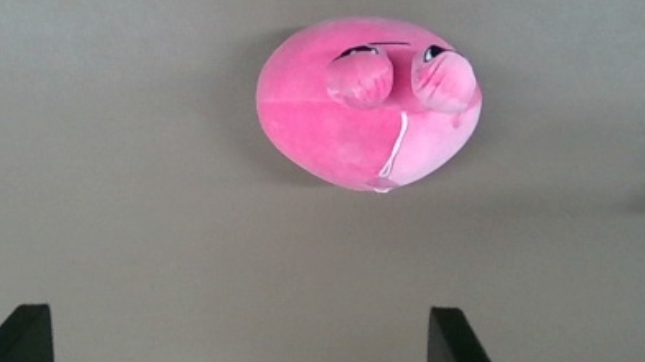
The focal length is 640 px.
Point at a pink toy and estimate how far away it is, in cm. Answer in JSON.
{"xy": [367, 101], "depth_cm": 44.4}
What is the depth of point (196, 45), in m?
0.627
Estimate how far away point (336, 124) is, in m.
0.503
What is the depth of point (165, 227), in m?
0.640
